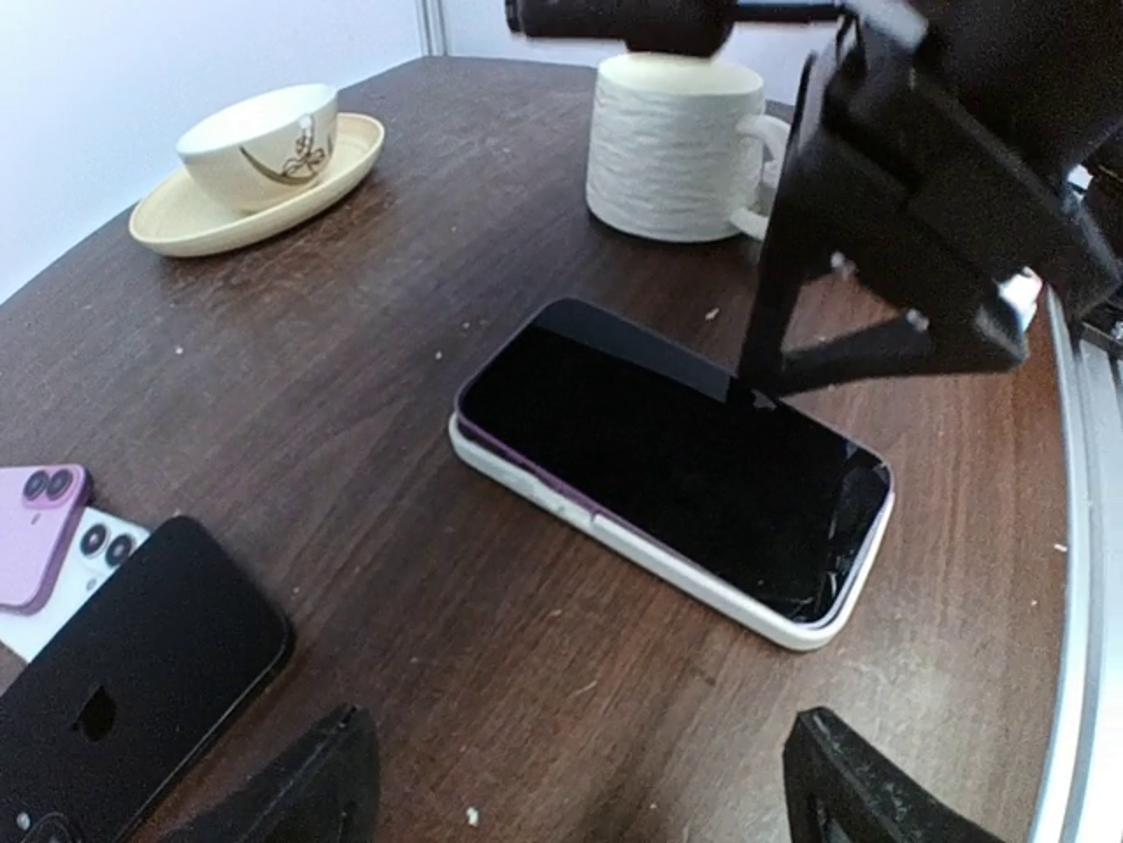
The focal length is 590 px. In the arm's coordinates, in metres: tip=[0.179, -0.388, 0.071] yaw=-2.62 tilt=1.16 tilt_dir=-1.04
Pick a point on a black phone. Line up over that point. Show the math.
Black phone: pixel (134, 677)
Spot straight below the gripper: (586, 794)
Offset right in the image ≈ -0.145 m
Offset up in the image ≈ 0.015 m
Image right, in the arm's axes = (cos(yaw), sin(yaw)) = (cos(-2.62), sin(-2.62)) = (-0.867, -0.498)
Image up, in the arm's axes = (-sin(yaw), cos(yaw)) = (0.498, -0.867)
Move = offset right · image right + offset up · image up = -0.145 · (-0.867, -0.498) + 0.015 · (0.498, -0.867) = (0.133, 0.059) m
New position = tip + move = (0.179, -0.388) + (0.133, 0.059) = (0.312, -0.329) m
Distance to move = √(0.133² + 0.059²) = 0.145 m
Lined up before moving (within 0.02 m)? 0.145 ≥ 0.02, so no
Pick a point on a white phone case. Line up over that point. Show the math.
White phone case: pixel (744, 608)
Spot straight below the gripper: (586, 794)
Offset right in the image ≈ 0.045 m
Offset up in the image ≈ 0.050 m
Image right, in the arm's axes = (cos(yaw), sin(yaw)) = (cos(-2.62), sin(-2.62)) = (-0.867, -0.498)
Image up, in the arm's axes = (-sin(yaw), cos(yaw)) = (0.498, -0.867)
Move = offset right · image right + offset up · image up = 0.045 · (-0.867, -0.498) + 0.050 · (0.498, -0.867) = (-0.014, -0.066) m
New position = tip + move = (0.179, -0.388) + (-0.014, -0.066) = (0.165, -0.454) m
Distance to move = √((-0.014)² + (-0.066)²) = 0.067 m
Lined up before moving (within 0.02 m)? 0.067 ≥ 0.02, so no
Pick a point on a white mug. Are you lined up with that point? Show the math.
White mug: pixel (678, 150)
Spot straight below the gripper: (586, 794)
Offset right in the image ≈ 0.044 m
Offset up in the image ≈ 0.256 m
Image right, in the arm's axes = (cos(yaw), sin(yaw)) = (cos(-2.62), sin(-2.62)) = (-0.867, -0.498)
Image up, in the arm's axes = (-sin(yaw), cos(yaw)) = (0.498, -0.867)
Move = offset right · image right + offset up · image up = 0.044 · (-0.867, -0.498) + 0.256 · (0.498, -0.867) = (0.089, -0.244) m
New position = tip + move = (0.179, -0.388) + (0.089, -0.244) = (0.268, -0.632) m
Distance to move = √(0.089² + (-0.244)²) = 0.260 m
Lined up (within 0.02 m)? 0.260 ≥ 0.02, so no
